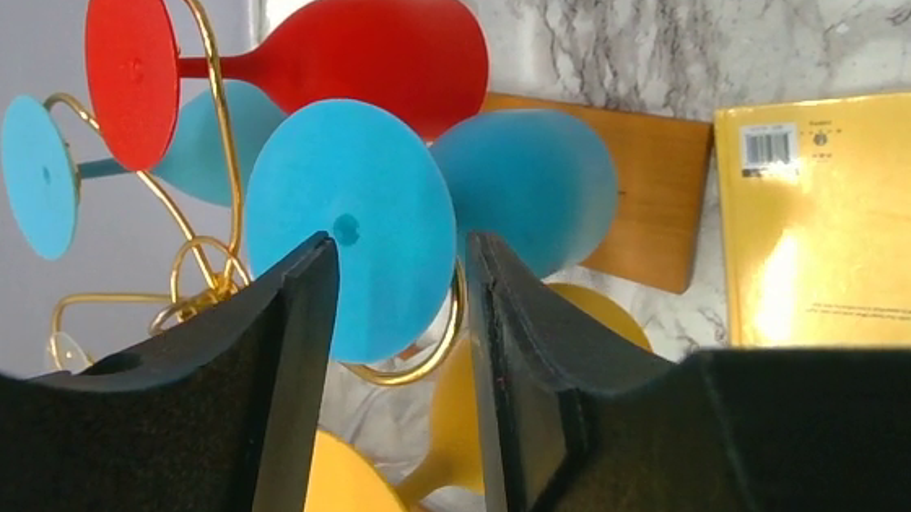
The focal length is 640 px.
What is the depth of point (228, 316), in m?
0.093
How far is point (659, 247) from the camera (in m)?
0.447
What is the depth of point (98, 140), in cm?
62.8
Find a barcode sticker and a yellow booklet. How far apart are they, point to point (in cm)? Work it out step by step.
Barcode sticker: at (768, 145), depth ≈ 40.1 cm
Yellow booklet: at (833, 186), depth ≈ 38.1 cm
Offset in the image plane ≈ 3.9 cm
Depth offset = 40.1 - 38.1 = 2.0 cm
Straight-line distance = √(offset in the image plane² + depth offset²) = √(3.9² + 2.0²) = 4.4 cm
